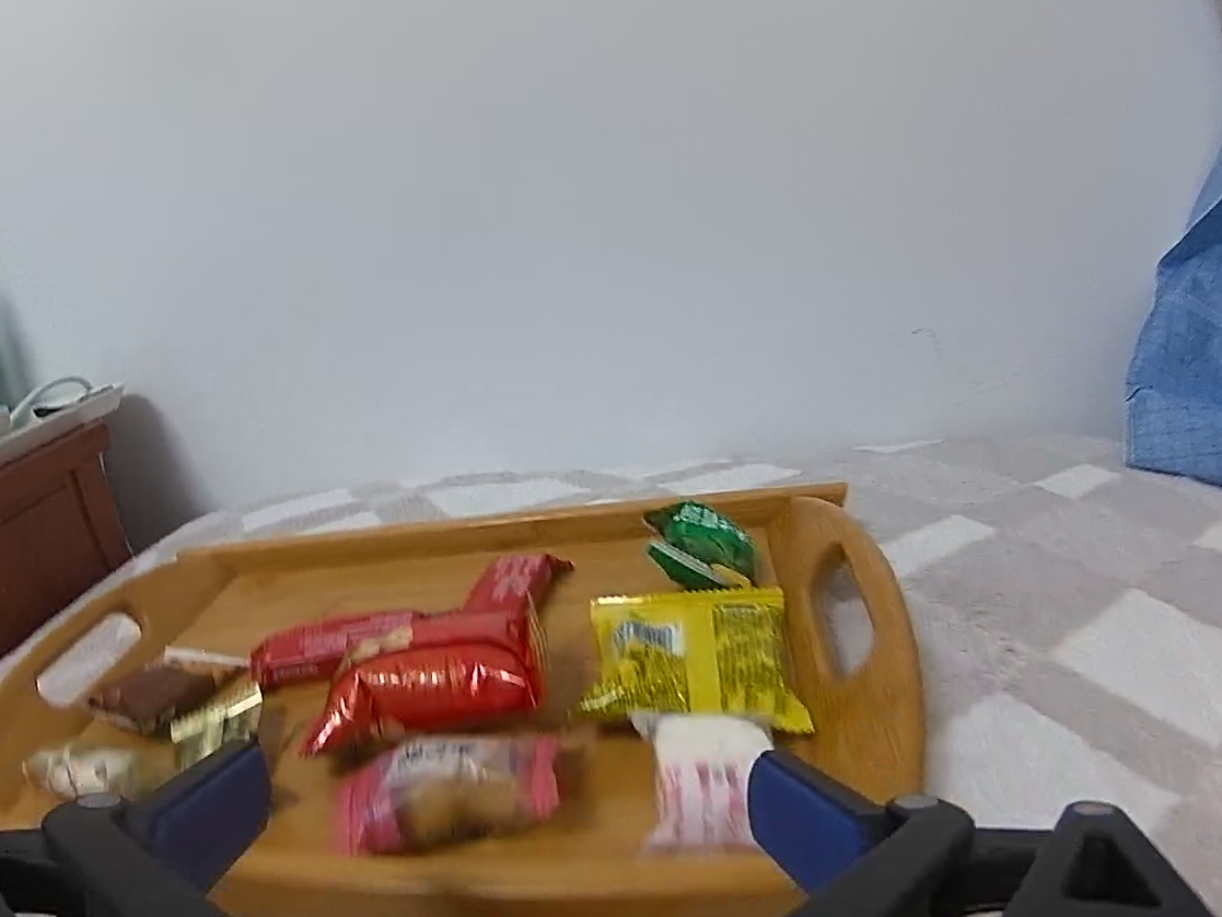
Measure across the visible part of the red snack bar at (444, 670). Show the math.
Real span ≈ 7.1 cm
Endpoints: (330, 692), (542, 653)
Span in pixels = √((542 − 330)² + (692 − 653)²) = 216 px
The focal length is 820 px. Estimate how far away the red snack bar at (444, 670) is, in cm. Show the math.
Depth = focal length × real span ÷ span in pixels = 820 × 7.1 ÷ 216 = 27.0 cm
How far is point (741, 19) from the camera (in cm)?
48.5
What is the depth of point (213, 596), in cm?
43.6
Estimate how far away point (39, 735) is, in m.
0.305
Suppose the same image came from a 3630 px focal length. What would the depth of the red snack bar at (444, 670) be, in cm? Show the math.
Depth = focal length × real span ÷ span in pixels = 3630 × 7.1 ÷ 216 = 119.3 cm
